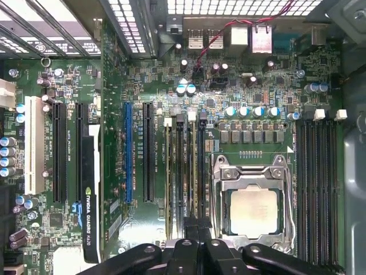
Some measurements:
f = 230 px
Q: Find the real distance, not the image one, between the CPU socket at (254, 212) and the spot at (167, 234). Report lengths in centimeters. Reply in plain English.
A: Estimated: 8.1 centimeters.
Q: How far apart, point to point, are the black card at (92, 195) and the spot at (101, 9), in centimeters? Reply in plain English.
A: Around 11.3 centimeters, point to point.
Q: Depth estimate for the black card at (92, 195), please. Report lengths in centimeters. Reply in plain English.
A: That's 14.1 centimeters.
Q: Farther one, the spot at (101, 9) or the spot at (264, 229)? Reply in plain English.
A: Probably the spot at (264, 229).
